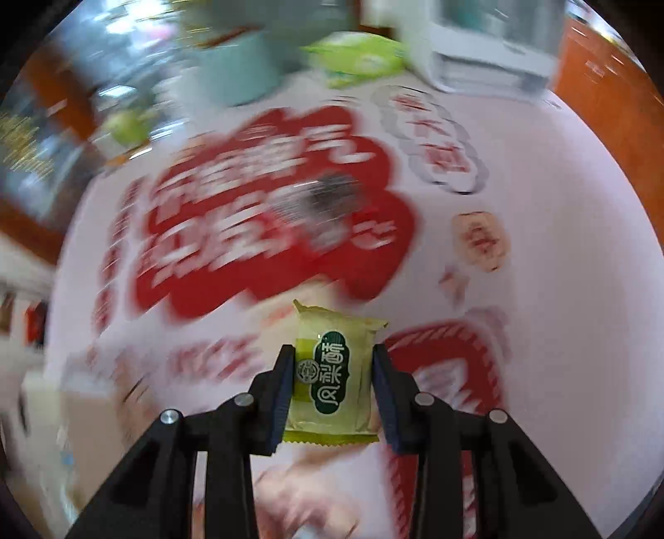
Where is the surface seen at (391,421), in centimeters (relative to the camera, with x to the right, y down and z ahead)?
(2.0, 4.6, 7.6)

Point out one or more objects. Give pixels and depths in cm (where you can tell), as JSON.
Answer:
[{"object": "bench", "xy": [560, 248]}, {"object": "yellow-green pastry packet", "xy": [332, 373], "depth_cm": 10.6}]

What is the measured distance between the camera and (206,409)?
17.1 centimetres

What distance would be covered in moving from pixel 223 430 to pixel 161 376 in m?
0.183

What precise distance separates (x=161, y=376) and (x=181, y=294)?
0.267 ft

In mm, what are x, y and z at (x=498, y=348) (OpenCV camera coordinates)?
(120, 45, 152)

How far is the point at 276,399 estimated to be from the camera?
0.080 m

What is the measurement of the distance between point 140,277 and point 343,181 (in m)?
0.247

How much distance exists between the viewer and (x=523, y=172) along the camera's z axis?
0.650 ft

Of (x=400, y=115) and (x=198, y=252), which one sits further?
(x=400, y=115)

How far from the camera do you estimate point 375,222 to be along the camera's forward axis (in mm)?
202

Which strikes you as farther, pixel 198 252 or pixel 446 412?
pixel 198 252

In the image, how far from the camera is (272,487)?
0.467ft

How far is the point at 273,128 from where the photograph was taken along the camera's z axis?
276 millimetres

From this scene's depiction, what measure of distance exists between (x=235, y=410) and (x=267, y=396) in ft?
0.044

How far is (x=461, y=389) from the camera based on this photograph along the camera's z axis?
0.487 feet

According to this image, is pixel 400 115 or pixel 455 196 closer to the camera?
pixel 455 196

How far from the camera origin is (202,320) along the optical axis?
0.650 feet
